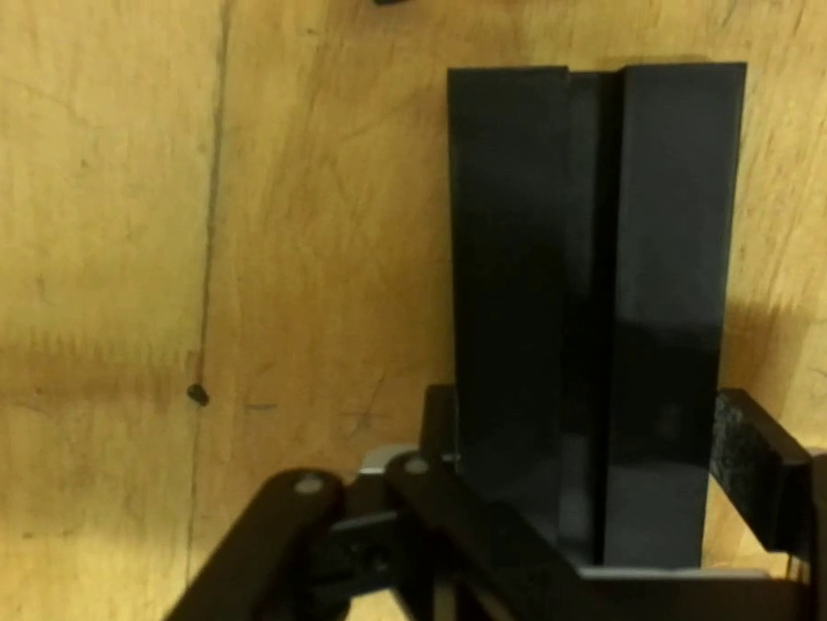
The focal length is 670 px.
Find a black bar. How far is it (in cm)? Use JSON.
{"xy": [682, 98], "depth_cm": 14.3}
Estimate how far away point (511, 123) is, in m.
0.142
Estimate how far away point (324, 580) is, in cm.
11.2
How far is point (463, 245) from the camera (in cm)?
14.9
